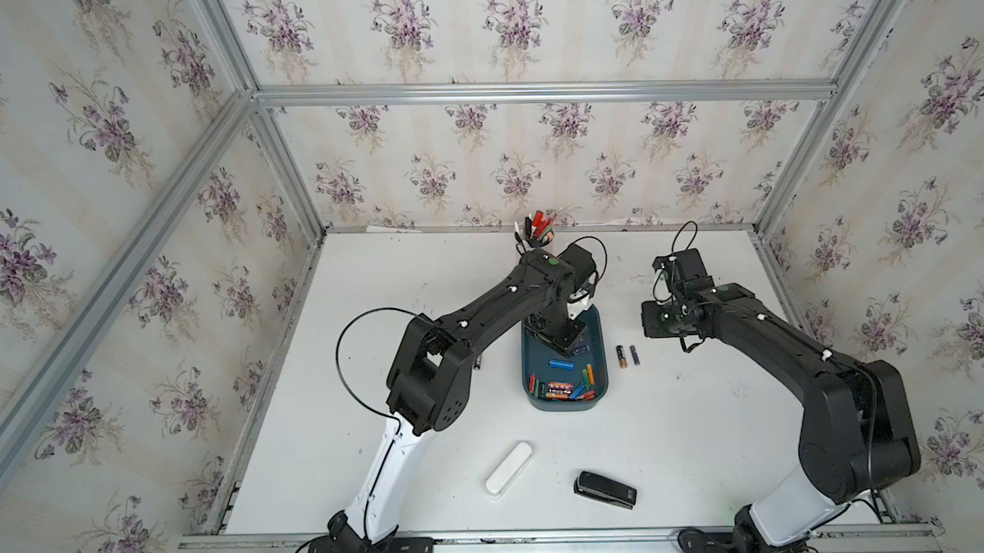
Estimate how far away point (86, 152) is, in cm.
62.5
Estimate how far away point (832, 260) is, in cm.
103.4
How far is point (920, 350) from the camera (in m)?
0.822
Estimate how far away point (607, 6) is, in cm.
87.5
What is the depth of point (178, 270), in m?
0.783
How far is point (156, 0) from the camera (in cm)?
73.7
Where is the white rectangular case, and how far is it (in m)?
(517, 457), 0.827 m
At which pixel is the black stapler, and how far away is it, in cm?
(588, 484), 79.7 cm
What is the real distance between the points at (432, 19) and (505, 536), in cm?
93.7
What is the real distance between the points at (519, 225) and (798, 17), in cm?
67.4
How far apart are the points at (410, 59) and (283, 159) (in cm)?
38.3
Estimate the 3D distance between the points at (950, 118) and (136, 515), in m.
1.407
